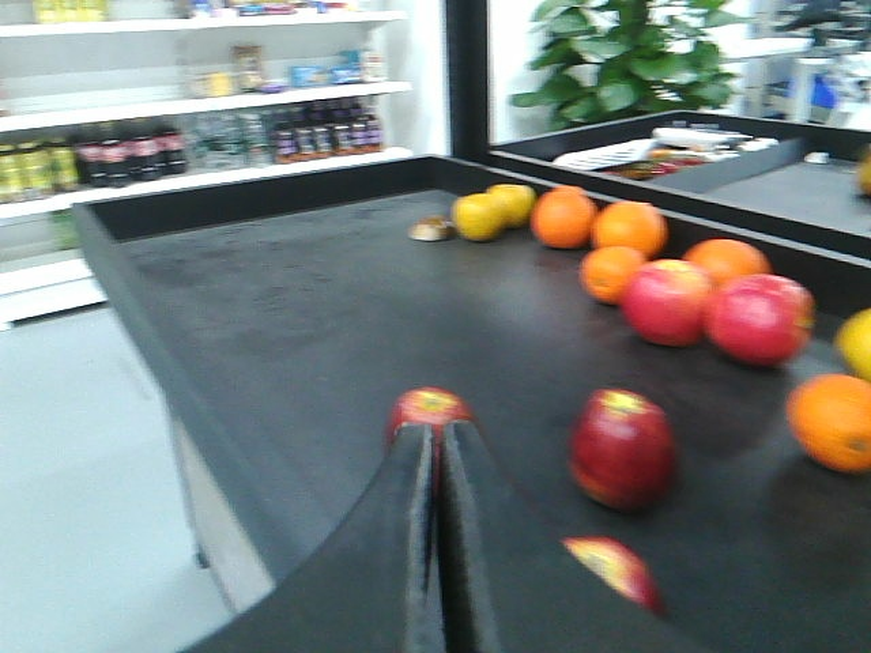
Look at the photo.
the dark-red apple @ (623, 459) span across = 0.07 meters
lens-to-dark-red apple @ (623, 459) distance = 0.47 meters
